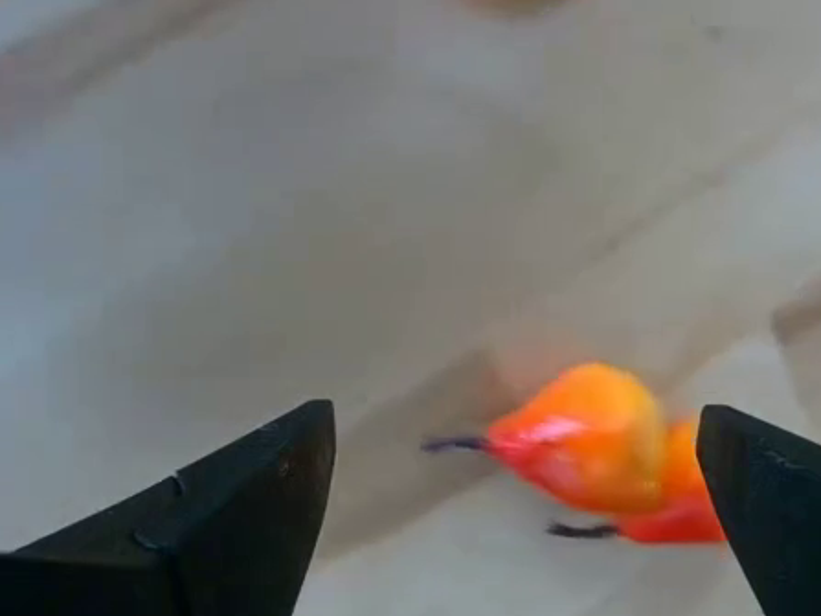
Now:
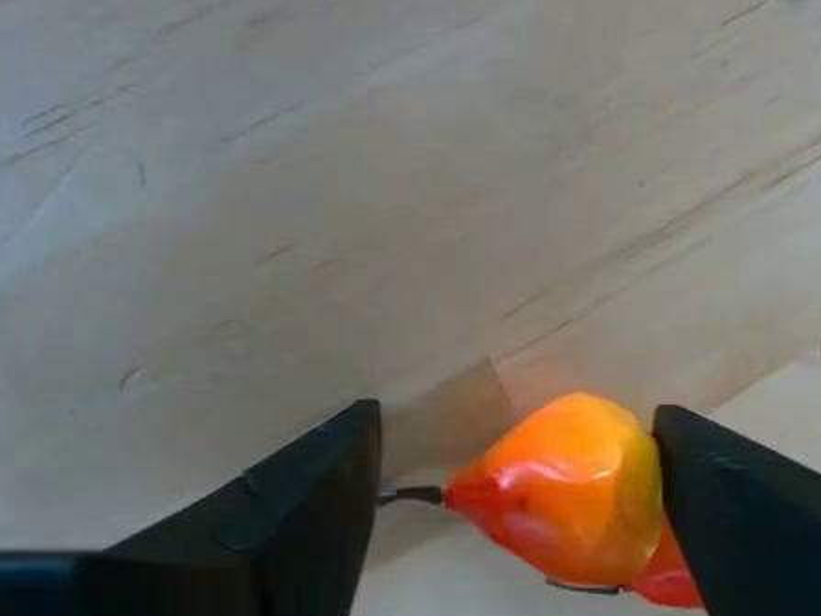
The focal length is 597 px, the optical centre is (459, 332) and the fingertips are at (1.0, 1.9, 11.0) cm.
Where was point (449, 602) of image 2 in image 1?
[477, 545]
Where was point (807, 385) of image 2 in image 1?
[764, 349]
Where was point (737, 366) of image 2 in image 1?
[704, 336]
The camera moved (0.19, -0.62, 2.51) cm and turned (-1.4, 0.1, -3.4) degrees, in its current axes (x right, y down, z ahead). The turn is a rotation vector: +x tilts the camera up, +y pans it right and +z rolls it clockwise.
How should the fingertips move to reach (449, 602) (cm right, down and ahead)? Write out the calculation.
In image 1: (477, 545)
Lens distortion: small
Without the rotation = (477, 545) rotated by (1.4, -0.1, 3.4) degrees = (464, 529)
Parallax in y = 529 - 602 = -73 px
Pixels from centre = 529 - 332 = 197 px
Depth = (focal length · move down - pixels from centre · move ahead) / parallax = (597 · (-0.62) - 197 · 2.51) / (-73) = (-370.14 - 494.47) / (-73) = -864.61 / (-73) = 11.8 cm
Right of the camera = (x - centre x) · depth / focal length = (449 - 459) · 11.8 / 597 = -0.2 cm
Down from the camera = (y - centre y) · depth / focal length = (602 - 332) · 11.8 / 597 = 5.3 cm
From the fingertips = (right, down, depth) - fingertips = (-0.2, 5.3, 11.8) - (1.0, 1.9, 11.0) = (-1.2, 3.4, 0.8) cm
Between the fingers? no
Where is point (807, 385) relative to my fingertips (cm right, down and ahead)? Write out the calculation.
In image 1: (764, 349)
Lens distortion: small
Without the rotation = (764, 349) rotated by (1.4, -0.1, 3.4) degrees = (761, 352)
Parallax in x = 761 - 807 = -46 px
Pixels from centre = 761 - 459 = 302 px
Depth = (focal length · move right - pixels from centre · move ahead) / parallax = (597 · 0.19 - 302 · 2.51) / (-46) = (113.43 - 758.02) / (-46) = -644.59 / (-46) = 14.0 cm
Right of the camera = (x - centre x) · depth / focal length = (807 - 459) · 14.0 / 597 = 8.2 cm
Down from the camera = (y - centre y) · depth / focal length = (385 - 332) · 14.0 / 597 = 1.2 cm
From the fingertips = (right, down, depth) - fingertips = (8.2, 1.2, 14.0) - (1.0, 1.9, 11.0) = (7.2, -0.7, 3.0) cm
Between the fingers? no
